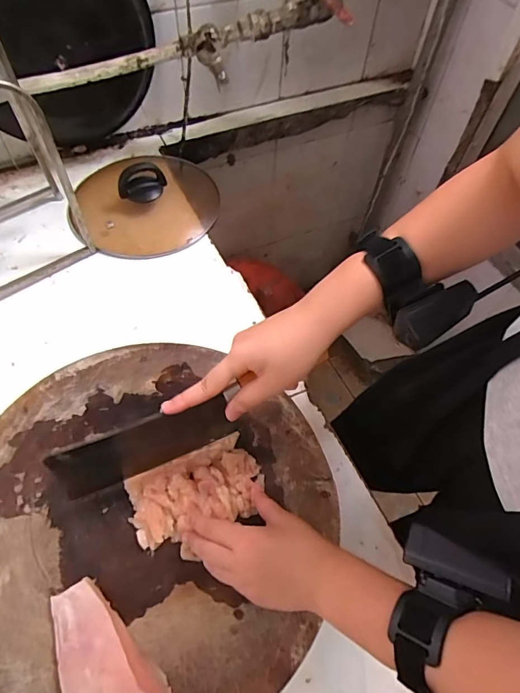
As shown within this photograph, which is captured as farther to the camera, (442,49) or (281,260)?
(281,260)

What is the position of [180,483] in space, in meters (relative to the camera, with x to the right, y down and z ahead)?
(-0.080, 0.138, 0.433)

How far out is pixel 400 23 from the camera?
0.921 m

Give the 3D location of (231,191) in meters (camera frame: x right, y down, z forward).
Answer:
(-0.074, -0.395, 1.094)

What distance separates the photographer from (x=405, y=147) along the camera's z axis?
44.02 inches

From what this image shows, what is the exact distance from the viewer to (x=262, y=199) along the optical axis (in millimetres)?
1167

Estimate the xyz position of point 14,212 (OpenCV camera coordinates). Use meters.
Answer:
(-0.397, -0.217, 0.693)

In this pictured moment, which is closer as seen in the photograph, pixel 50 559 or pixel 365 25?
pixel 50 559

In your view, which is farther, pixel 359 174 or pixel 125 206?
pixel 359 174

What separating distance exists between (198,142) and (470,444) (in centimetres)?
74.3

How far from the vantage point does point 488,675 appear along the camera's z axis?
0.247 metres

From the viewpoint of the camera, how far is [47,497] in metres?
0.438

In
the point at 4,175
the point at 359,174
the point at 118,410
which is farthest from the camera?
the point at 359,174

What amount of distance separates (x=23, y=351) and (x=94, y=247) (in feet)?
0.615

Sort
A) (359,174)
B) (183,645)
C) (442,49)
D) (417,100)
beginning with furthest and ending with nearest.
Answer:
(359,174) → (417,100) → (442,49) → (183,645)

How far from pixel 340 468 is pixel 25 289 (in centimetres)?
49.5

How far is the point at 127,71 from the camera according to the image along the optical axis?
2.187 feet

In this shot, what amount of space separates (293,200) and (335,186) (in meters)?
0.132

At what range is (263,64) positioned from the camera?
90.1 cm

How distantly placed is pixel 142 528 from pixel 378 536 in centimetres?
25.1

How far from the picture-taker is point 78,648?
1.175 feet

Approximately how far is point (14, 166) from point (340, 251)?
3.263 ft

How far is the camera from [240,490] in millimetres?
433
